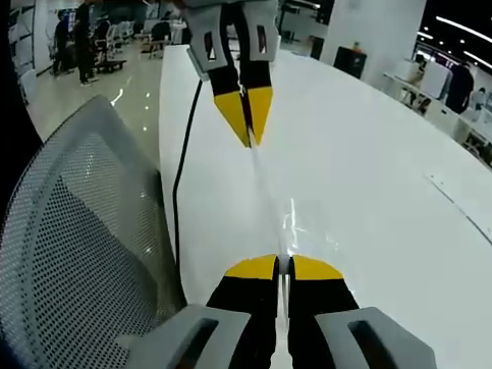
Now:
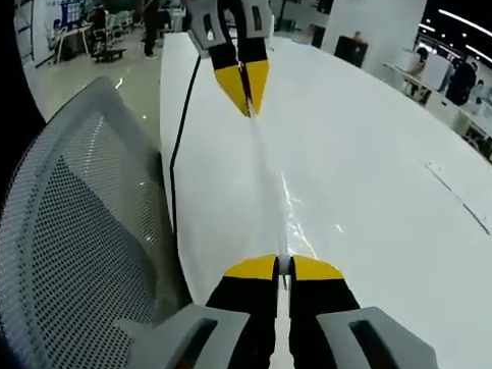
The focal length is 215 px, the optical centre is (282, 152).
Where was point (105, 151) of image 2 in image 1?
[104, 170]
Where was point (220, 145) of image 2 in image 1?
[219, 163]
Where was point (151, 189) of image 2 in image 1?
[150, 208]
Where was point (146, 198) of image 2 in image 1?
[145, 216]
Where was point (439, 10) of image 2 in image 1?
[437, 17]
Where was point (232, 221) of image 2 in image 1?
[231, 242]
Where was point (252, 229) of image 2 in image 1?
[251, 250]
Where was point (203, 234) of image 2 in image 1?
[202, 255]
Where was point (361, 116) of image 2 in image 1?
[360, 130]
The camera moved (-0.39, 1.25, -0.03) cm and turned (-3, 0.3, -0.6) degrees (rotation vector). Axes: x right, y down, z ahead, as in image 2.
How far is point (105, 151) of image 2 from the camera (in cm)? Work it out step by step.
Match in image 1: (104, 170)
Lens distortion: too large to triangulate
Depth ~ 21.7 cm
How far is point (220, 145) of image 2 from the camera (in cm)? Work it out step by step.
Match in image 1: (219, 163)
Lens distortion: small
Without the rotation = (219, 163) rotated by (3, -0.3, 0.6) degrees = (218, 151)
Shift in y = 151 - 145 = 6 px, too small to triangulate
Depth ~ 37.7 cm
